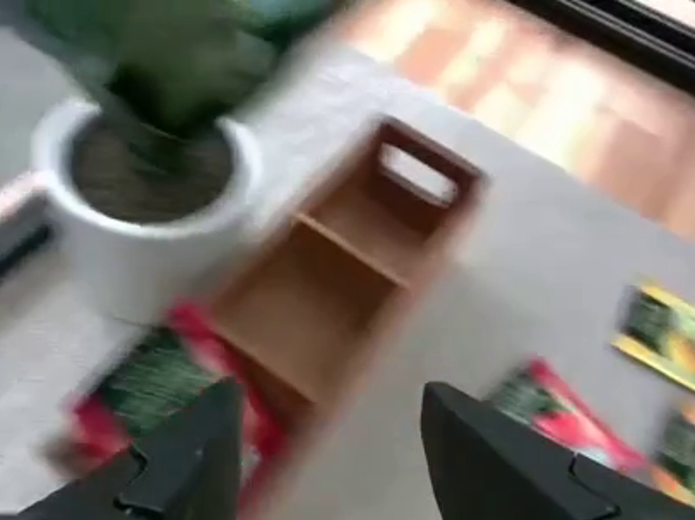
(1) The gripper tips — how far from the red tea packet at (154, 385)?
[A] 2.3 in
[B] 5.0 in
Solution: [B] 5.0 in
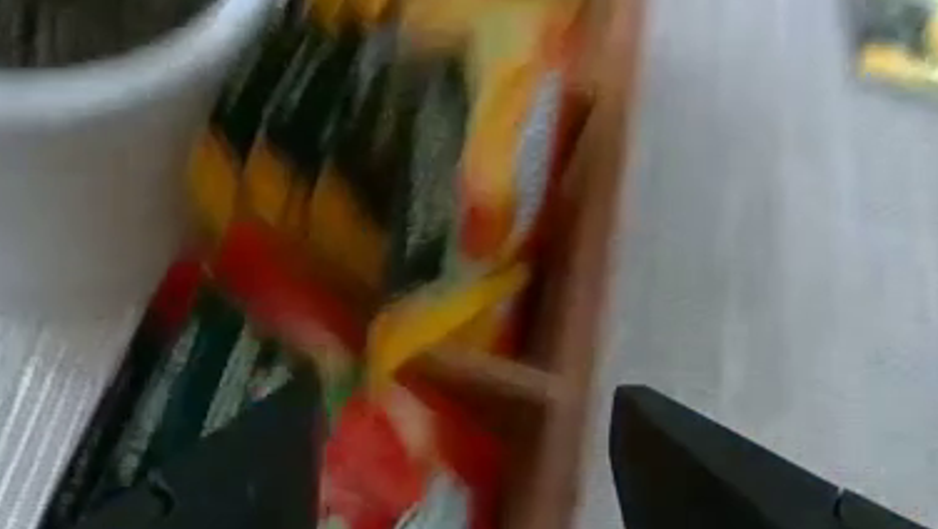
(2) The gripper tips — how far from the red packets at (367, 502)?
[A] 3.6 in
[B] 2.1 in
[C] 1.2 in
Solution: [C] 1.2 in
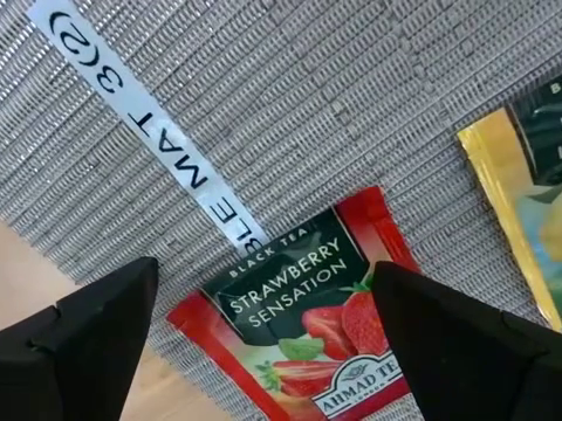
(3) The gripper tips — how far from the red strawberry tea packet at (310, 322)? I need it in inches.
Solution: 0.6 in
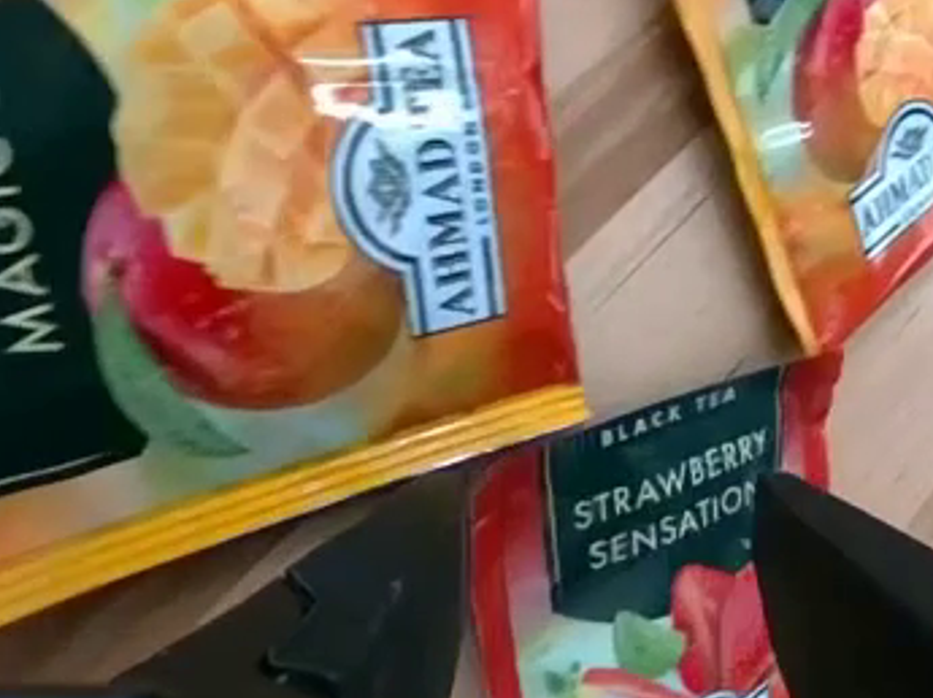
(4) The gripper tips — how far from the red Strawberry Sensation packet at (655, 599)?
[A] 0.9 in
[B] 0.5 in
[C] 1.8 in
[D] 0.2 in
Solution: [A] 0.9 in
